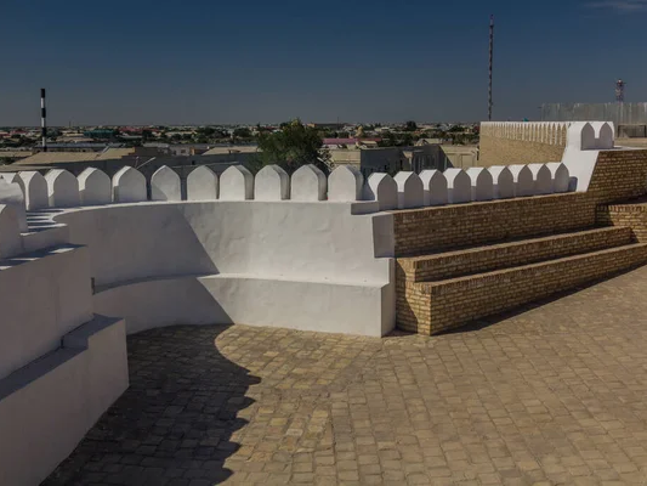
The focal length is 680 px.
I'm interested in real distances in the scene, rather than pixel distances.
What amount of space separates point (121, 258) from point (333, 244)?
2369 millimetres

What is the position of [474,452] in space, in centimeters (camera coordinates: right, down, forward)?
(105, 146, 478)

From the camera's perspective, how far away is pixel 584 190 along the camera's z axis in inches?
381

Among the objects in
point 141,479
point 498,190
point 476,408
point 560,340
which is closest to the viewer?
point 141,479

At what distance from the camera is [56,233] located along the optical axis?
5.44m

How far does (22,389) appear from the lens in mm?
4316

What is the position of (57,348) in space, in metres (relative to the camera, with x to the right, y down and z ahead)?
(-2.01, 0.80, 5.13)

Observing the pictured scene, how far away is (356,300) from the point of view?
7.35 metres

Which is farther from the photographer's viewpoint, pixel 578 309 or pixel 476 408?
pixel 578 309

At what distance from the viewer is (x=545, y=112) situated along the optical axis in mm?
26603

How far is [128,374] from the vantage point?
604cm

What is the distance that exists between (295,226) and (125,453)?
3.52m

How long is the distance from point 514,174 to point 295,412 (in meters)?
5.05

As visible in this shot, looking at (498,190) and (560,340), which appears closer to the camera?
(560,340)

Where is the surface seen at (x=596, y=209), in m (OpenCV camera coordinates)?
(3.90, -0.48, 9.81)

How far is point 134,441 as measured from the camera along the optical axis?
199 inches

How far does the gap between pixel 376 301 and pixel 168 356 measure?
7.31 ft

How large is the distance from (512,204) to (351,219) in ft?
8.00

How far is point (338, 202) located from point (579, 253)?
11.7 feet

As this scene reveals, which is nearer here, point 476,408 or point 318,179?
point 476,408

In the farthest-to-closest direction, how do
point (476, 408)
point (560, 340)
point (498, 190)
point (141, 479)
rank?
point (498, 190), point (560, 340), point (476, 408), point (141, 479)

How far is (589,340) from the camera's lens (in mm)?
6914

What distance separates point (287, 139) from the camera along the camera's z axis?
31.0 m
